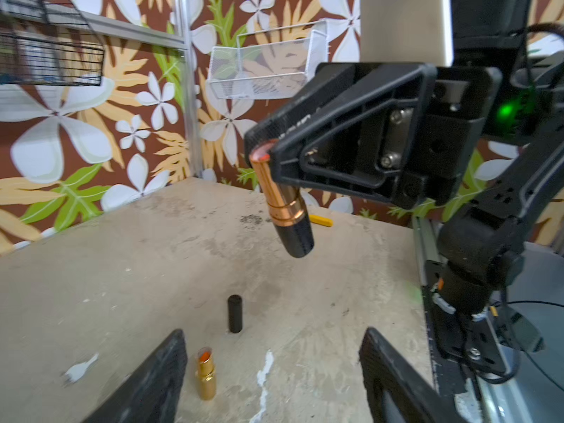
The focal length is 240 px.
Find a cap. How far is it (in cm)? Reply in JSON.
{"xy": [234, 313], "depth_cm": 31.0}
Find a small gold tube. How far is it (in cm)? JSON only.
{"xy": [207, 374], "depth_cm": 23.8}
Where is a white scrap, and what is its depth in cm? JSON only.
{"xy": [80, 370], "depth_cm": 27.2}
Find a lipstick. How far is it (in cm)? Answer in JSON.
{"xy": [281, 206], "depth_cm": 11.9}
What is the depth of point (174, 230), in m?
0.534
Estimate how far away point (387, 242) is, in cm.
53.4
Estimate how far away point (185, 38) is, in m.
0.733
